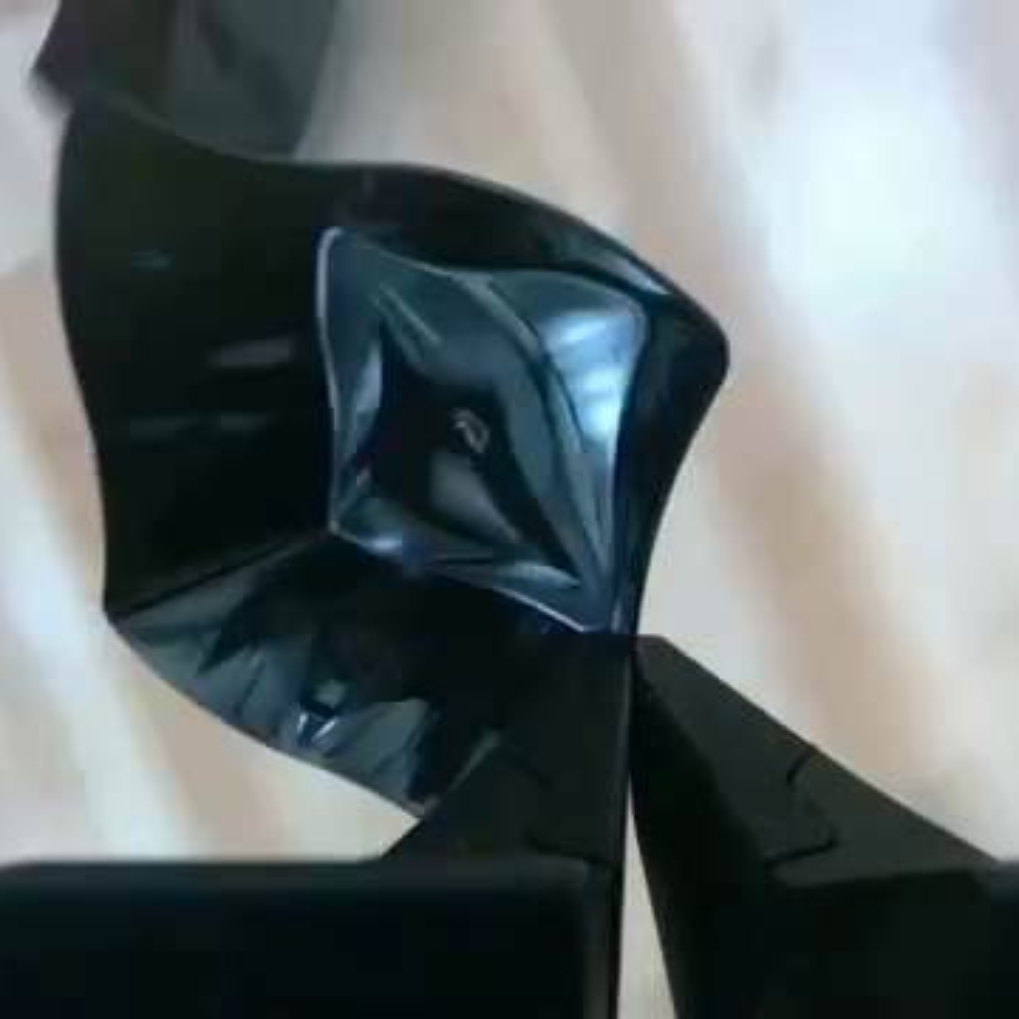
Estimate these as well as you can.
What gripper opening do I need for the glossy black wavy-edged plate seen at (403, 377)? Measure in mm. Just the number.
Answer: 84
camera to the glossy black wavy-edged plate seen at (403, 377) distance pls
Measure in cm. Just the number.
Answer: 12.3
